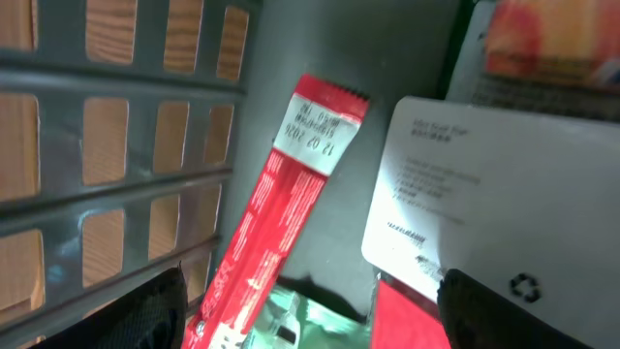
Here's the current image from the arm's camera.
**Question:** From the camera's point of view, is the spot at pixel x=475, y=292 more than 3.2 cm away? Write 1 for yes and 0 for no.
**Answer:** 1

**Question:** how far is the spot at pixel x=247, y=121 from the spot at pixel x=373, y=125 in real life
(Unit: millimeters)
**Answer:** around 63 mm

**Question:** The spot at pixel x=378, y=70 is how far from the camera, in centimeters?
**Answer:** around 12.7 cm

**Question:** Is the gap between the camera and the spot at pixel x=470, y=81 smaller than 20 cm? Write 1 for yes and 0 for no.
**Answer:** 1

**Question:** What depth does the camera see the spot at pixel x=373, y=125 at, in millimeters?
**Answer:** around 130 mm

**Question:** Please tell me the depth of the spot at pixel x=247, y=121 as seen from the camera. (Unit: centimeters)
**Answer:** around 15.6 cm

